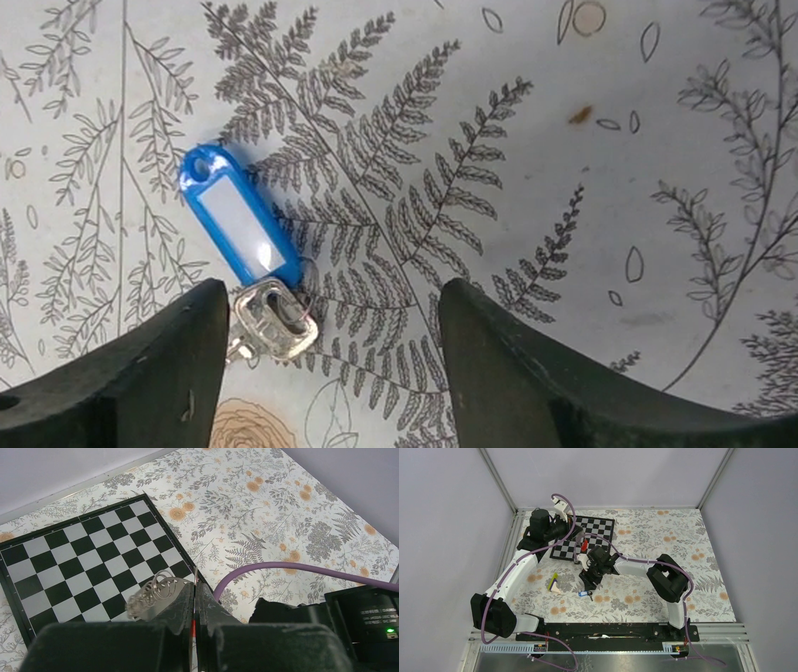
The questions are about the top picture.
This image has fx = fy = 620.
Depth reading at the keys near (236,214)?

0.173 m

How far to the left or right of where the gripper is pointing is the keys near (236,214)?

0.027 m left

